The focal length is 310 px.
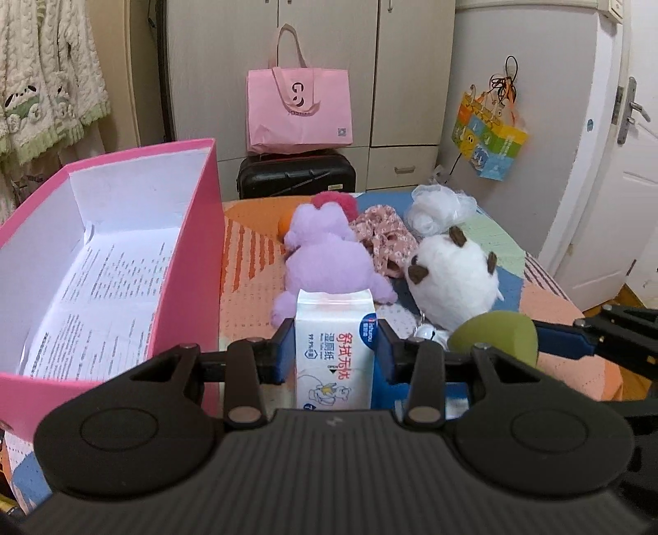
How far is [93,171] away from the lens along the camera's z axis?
27.3 centimetres

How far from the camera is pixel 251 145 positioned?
0.835 meters

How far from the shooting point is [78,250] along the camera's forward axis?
0.954 feet

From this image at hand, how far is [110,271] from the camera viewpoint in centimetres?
27.6

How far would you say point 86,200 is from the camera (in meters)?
0.289

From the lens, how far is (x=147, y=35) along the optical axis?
2.551 feet

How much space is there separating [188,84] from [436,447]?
3.445ft

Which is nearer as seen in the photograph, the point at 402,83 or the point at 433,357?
the point at 433,357

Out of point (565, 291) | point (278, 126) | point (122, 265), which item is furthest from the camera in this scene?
point (565, 291)

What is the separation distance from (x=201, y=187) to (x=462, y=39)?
1.266 m

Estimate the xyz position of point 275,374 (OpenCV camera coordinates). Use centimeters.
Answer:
(-2.1, 4.4, 10.5)

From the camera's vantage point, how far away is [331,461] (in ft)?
0.150

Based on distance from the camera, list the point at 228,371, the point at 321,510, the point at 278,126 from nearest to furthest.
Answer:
the point at 321,510 → the point at 228,371 → the point at 278,126

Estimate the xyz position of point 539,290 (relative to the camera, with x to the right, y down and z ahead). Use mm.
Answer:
(233, 41, 287)

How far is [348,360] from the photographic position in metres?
0.145

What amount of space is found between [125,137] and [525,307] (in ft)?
4.086

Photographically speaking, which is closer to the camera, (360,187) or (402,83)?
(402,83)

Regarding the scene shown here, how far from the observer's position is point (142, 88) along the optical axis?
0.857 m

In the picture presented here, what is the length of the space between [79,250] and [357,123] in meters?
1.003

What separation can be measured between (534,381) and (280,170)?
2.880ft

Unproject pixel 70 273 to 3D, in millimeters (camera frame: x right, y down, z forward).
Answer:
(-309, 23, 263)

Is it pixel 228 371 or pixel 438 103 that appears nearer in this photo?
pixel 228 371

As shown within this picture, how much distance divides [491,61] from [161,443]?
1234mm
